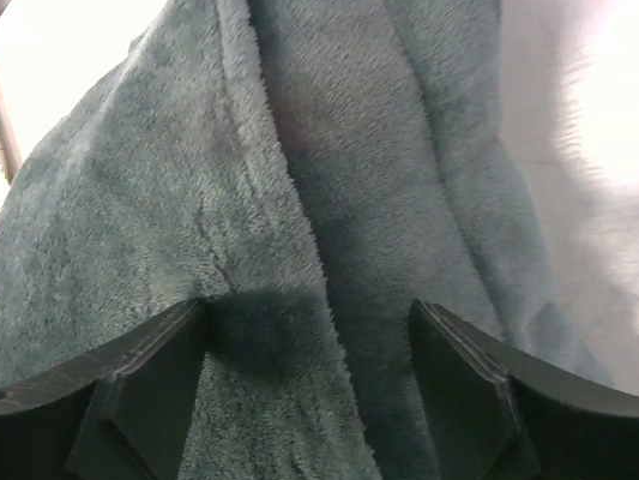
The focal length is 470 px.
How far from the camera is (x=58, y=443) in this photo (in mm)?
61

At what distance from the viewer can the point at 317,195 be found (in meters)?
0.143

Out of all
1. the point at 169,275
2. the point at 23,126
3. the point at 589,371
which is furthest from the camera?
the point at 23,126

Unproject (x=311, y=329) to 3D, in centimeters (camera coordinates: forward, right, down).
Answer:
(13.3, -0.2, 2.6)

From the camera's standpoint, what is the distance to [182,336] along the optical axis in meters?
0.120

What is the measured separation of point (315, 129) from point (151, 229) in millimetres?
60

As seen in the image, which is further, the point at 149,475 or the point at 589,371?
the point at 589,371

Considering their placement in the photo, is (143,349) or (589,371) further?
(589,371)

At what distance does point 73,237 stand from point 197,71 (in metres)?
0.067

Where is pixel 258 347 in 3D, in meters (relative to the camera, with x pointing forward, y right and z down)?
(0.137, -0.018, 0.032)

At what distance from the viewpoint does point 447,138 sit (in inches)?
6.23

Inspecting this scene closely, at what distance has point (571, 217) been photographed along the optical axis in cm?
21.6

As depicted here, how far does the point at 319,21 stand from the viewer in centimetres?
14.4

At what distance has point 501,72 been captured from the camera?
0.722 ft

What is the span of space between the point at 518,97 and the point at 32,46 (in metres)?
0.497

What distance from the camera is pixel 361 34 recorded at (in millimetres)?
147

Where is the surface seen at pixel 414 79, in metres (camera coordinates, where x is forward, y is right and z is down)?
(0.153, 0.031, -0.052)

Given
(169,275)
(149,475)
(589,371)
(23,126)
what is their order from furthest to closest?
(23,126) → (589,371) → (169,275) → (149,475)

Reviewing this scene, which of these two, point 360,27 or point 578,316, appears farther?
point 578,316

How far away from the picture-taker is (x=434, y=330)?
0.401 ft

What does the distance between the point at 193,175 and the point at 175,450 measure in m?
0.076

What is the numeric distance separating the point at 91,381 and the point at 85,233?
0.086 metres

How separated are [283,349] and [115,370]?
0.189 ft
